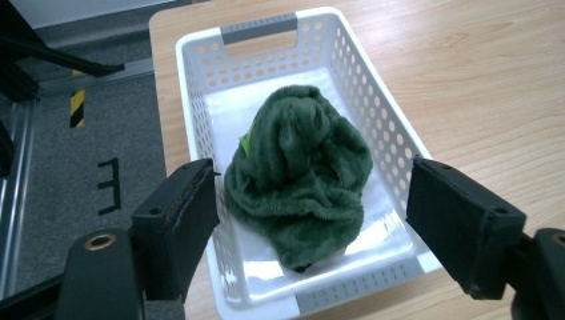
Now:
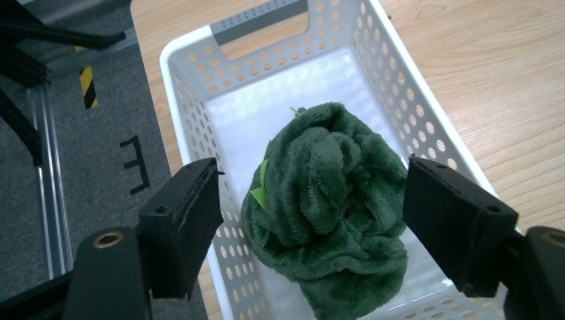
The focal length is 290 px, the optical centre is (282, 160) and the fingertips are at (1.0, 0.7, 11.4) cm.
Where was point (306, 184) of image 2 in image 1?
[285, 123]
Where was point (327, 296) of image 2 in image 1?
[293, 240]
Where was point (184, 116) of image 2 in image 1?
[190, 100]
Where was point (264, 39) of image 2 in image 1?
[260, 50]
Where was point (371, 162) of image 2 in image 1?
[337, 135]
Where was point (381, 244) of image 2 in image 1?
[342, 194]
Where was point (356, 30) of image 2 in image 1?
[333, 51]
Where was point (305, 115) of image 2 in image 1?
[289, 87]
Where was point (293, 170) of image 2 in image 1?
[277, 113]
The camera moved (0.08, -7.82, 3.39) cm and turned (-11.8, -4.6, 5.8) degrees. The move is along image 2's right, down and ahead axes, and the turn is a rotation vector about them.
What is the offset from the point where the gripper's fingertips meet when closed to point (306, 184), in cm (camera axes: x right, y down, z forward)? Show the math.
In image 1: (285, 123)
Lens distortion: small
With the camera's turn undone = (285, 123) rotated by (11.8, 4.6, -5.8) degrees = (302, 58)
Shift in y = 58 - 184 = -126 px
Pixels from centre = 58 - 160 = -102 px
Depth = (focal length * move down - pixels from centre * move ahead) / shift = (290 * (-7.82) - (-102) * 3.39) / (-126) = (-2267.8 - (-345.78)) / (-126) = -1922.02 / (-126) = 15.3 cm
Right of the camera = (x - centre x) * depth / focal length = (306 - 282) * 15.3 / 290 = 1.3 cm
Down from the camera = (y - centre y) * depth / focal length = (184 - 160) * 15.3 / 290 = 1.3 cm
Offset = (right, down, depth) - fingertips = (1.3, 1.3, 15.3) - (1.0, 0.7, 11.4) = (0.3, 0.6, 3.9) cm
Between the fingers? no
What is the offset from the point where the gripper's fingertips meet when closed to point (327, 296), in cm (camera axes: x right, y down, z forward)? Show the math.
In image 1: (293, 240)
Lens distortion: small
With the camera's turn undone = (293, 240) rotated by (11.8, 4.6, -5.8) degrees = (321, 176)
Shift in y = 176 - 296 = -120 px
Pixels from centre = 176 - 160 = 16 px
Depth = (focal length * move down - pixels from centre * move ahead) / shift = (290 * (-7.82) - 16 * 3.39) / (-120) = (-2267.8 - 54.24) / (-120) = -2322.04 / (-120) = 19.4 cm
Right of the camera = (x - centre x) * depth / focal length = (327 - 282) * 19.4 / 290 = 3.0 cm
Down from the camera = (y - centre y) * depth / focal length = (296 - 160) * 19.4 / 290 = 9.1 cm
Offset = (right, down, depth) - fingertips = (3.0, 9.1, 19.4) - (1.0, 0.7, 11.4) = (2.0, 8.4, 8.0) cm
Between the fingers? no
